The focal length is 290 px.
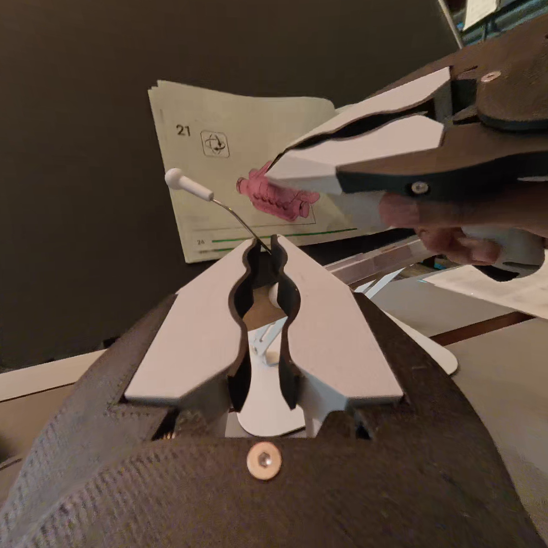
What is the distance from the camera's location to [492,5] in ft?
5.155

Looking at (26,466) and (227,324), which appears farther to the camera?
(227,324)

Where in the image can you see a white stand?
(440, 357)

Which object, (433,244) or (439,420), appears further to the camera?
(433,244)

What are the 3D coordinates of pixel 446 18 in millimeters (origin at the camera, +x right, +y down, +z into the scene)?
(181, -270, 297)

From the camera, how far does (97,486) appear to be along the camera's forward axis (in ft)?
0.155

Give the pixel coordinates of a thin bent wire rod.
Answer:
(240, 220)

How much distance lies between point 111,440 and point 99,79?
0.548 ft

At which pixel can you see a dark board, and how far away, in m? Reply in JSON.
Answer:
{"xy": [186, 17], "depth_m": 0.173}

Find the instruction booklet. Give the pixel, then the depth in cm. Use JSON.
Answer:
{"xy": [246, 164], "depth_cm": 17.1}

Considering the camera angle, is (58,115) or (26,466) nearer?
(26,466)

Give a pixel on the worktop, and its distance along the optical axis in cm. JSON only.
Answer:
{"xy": [518, 404], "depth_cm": 24.2}

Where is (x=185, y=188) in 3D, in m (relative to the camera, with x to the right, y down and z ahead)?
(-0.045, -0.043, 0.141)

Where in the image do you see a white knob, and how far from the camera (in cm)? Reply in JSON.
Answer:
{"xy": [183, 181], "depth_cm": 14.0}

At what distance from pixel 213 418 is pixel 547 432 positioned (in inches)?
10.70

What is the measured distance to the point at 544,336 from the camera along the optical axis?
31.9 cm

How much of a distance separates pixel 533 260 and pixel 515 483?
0.144 m

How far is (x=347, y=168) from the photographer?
12.2cm

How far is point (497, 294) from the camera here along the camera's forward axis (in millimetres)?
416

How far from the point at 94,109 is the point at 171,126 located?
0.037 meters

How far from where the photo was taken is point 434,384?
69mm

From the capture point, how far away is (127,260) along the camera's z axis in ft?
0.439

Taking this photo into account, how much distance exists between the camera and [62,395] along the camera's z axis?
0.311 m
